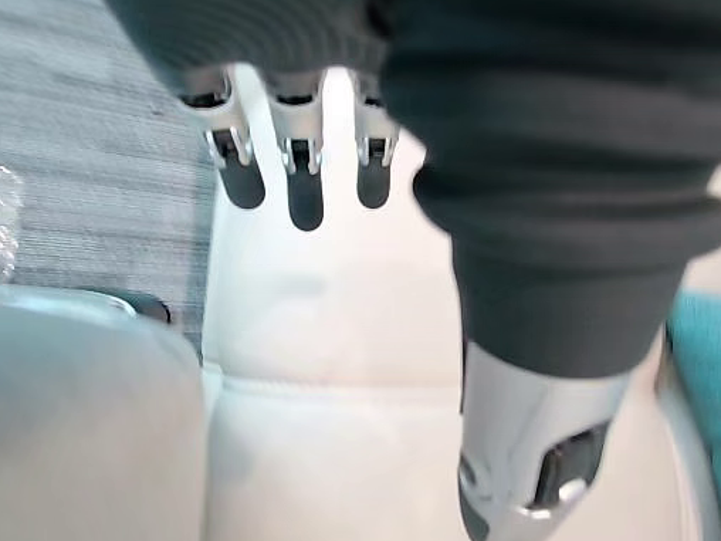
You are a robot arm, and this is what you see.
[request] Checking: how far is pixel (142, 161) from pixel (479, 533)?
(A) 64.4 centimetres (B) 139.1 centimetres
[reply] A
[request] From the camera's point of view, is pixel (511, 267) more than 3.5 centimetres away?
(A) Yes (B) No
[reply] A
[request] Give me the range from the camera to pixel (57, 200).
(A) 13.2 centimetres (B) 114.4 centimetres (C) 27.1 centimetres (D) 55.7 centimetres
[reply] D
